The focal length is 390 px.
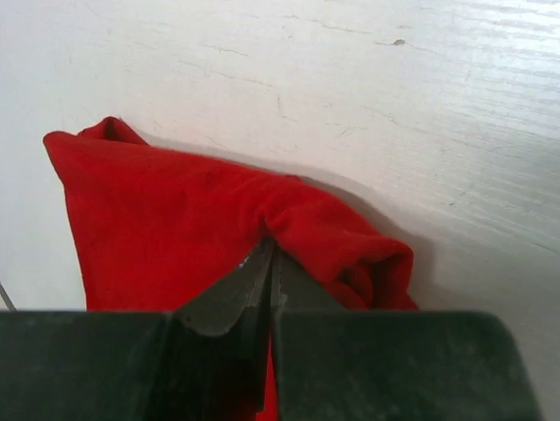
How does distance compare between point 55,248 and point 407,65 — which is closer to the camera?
point 407,65

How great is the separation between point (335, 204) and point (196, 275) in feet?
0.295

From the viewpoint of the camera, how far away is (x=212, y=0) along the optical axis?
16.0cm

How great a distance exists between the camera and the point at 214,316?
77 millimetres

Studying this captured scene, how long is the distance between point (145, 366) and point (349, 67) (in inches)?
4.46

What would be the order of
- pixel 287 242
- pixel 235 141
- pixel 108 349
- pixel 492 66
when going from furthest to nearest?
pixel 235 141, pixel 287 242, pixel 492 66, pixel 108 349

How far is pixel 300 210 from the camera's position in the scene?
0.127 metres

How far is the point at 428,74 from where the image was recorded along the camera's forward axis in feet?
0.349

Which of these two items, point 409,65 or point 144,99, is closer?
point 409,65

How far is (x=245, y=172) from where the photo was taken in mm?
157

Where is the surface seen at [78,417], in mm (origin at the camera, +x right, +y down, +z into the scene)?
(-16, 16, 30)

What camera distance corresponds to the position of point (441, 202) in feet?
0.366

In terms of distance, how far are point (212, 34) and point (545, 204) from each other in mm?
141

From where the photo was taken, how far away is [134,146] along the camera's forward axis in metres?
0.207

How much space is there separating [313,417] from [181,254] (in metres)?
0.170

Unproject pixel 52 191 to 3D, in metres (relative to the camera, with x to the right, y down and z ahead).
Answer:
(-0.218, -0.018, 0.372)

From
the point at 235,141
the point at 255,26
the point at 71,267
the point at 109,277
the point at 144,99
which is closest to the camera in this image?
the point at 255,26

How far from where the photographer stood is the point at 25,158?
1.353ft

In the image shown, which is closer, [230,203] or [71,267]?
[230,203]

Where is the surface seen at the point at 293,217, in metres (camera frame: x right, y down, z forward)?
(0.005, 0.002, 0.127)

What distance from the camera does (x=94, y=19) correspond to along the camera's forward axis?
23.6 cm

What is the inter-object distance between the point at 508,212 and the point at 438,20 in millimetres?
55

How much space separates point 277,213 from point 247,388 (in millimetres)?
74
